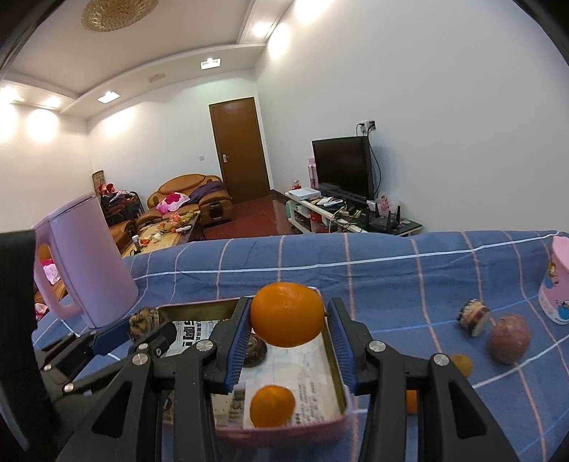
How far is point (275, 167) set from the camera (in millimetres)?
3907

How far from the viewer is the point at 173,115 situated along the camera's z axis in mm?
3393

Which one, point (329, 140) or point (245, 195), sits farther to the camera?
point (245, 195)

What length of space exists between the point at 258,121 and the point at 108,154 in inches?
120.66

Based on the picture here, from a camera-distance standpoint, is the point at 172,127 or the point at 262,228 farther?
the point at 172,127

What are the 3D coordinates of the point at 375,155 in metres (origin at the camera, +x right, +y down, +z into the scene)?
(0.650, -0.549, 1.440)

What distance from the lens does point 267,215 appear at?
10.922 ft

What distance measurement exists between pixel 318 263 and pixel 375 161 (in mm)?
1428

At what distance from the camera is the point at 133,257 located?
423mm

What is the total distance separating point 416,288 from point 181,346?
293 millimetres

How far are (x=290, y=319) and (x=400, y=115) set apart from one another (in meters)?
1.44

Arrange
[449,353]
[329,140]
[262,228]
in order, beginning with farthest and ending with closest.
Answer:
1. [262,228]
2. [329,140]
3. [449,353]

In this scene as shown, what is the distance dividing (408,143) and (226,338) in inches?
55.78

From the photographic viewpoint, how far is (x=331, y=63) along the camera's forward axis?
1520 millimetres

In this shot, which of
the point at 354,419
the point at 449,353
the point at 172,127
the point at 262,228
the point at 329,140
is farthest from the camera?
the point at 172,127

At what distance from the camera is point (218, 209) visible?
313.1 centimetres

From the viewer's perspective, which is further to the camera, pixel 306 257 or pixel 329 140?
pixel 329 140

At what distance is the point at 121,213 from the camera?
9.937 ft

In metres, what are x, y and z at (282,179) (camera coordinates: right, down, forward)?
(-0.035, -0.873, 3.742)

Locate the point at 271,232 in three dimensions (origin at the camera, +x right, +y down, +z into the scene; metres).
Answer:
(-0.159, 0.013, 2.690)

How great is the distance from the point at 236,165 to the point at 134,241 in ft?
9.47

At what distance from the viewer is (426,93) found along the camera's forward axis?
0.85 metres

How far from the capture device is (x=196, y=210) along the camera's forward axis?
270.6 cm
